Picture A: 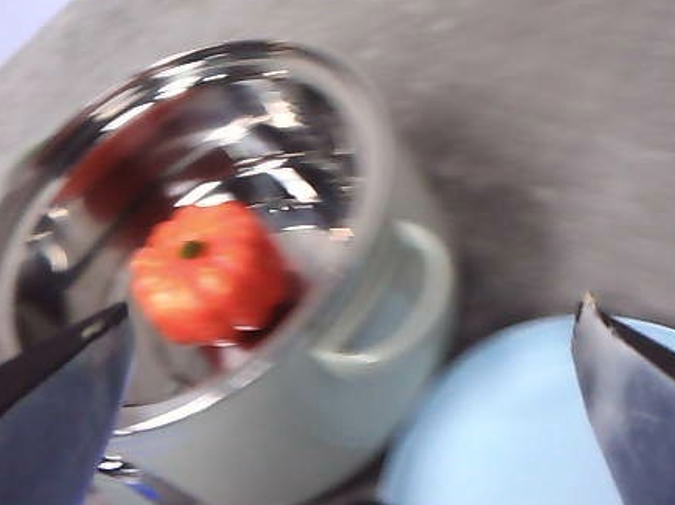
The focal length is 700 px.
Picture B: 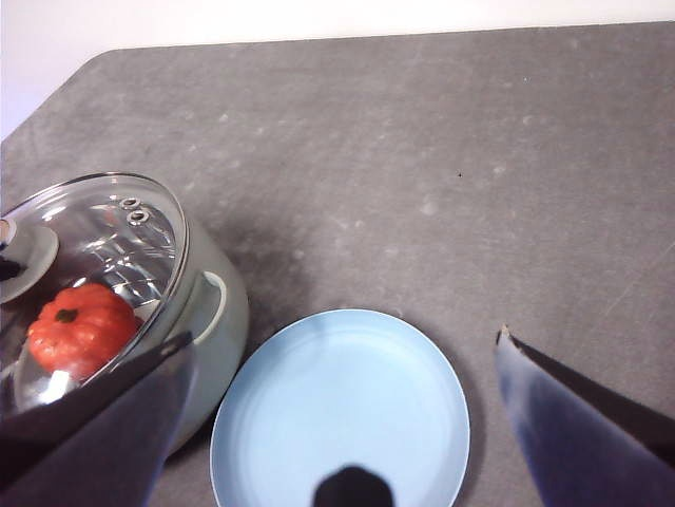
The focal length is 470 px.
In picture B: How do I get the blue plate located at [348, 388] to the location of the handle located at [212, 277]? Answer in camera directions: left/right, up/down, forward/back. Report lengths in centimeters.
10.2 centimetres to the left, 9.5 centimetres up, 4.4 centimetres back
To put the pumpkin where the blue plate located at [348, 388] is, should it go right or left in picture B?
Right
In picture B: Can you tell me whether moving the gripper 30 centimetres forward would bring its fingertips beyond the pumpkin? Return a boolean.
True
